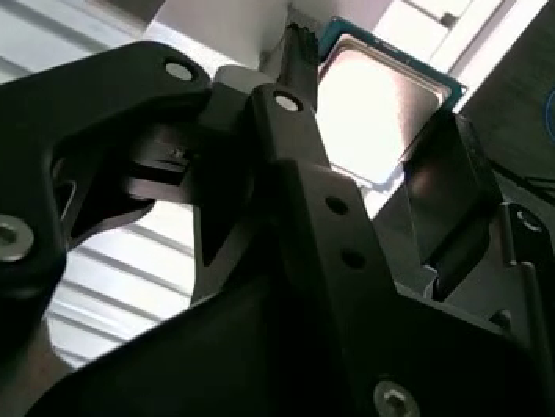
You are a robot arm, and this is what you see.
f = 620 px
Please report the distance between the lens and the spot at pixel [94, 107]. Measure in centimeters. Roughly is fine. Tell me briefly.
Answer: The distance between the lens and the spot at pixel [94, 107] is 9 centimetres.
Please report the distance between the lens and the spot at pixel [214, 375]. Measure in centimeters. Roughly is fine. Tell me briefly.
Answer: The distance between the lens and the spot at pixel [214, 375] is 7 centimetres.
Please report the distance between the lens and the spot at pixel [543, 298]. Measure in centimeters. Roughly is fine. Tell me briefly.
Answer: The distance between the lens and the spot at pixel [543, 298] is 9 centimetres.
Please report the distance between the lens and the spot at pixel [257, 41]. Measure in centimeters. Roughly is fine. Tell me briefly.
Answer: The distance between the lens and the spot at pixel [257, 41] is 35 centimetres.
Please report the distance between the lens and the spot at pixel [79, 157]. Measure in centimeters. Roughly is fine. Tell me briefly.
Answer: The distance between the lens and the spot at pixel [79, 157] is 9 centimetres.
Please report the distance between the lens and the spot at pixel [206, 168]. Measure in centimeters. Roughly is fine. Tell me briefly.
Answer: The distance between the lens and the spot at pixel [206, 168] is 11 centimetres.
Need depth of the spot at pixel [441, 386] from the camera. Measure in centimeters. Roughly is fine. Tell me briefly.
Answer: Along the camera's viewing axis, the spot at pixel [441, 386] is 7 centimetres out.
